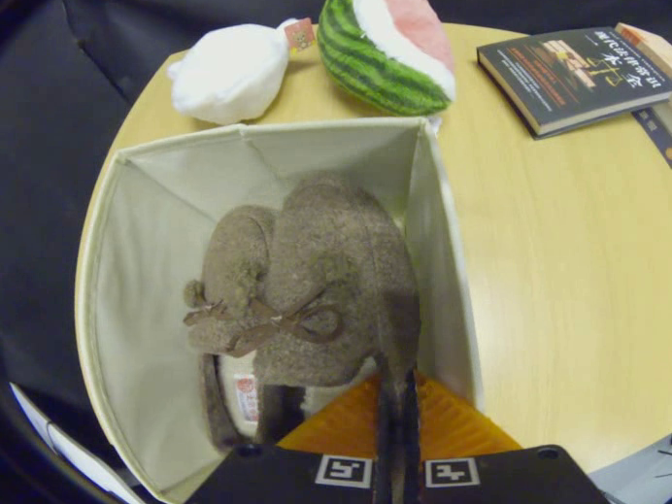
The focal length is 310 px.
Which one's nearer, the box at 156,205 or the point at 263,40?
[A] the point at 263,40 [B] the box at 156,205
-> [B] the box at 156,205
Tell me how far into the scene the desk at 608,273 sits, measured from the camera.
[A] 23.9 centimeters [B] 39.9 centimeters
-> [A] 23.9 centimeters
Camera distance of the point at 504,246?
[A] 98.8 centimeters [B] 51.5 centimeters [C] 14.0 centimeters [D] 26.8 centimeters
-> [D] 26.8 centimeters
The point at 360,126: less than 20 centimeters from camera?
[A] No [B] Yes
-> [B] Yes
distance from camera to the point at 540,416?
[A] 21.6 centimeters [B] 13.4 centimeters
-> [A] 21.6 centimeters
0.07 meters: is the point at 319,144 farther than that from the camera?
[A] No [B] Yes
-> [B] Yes
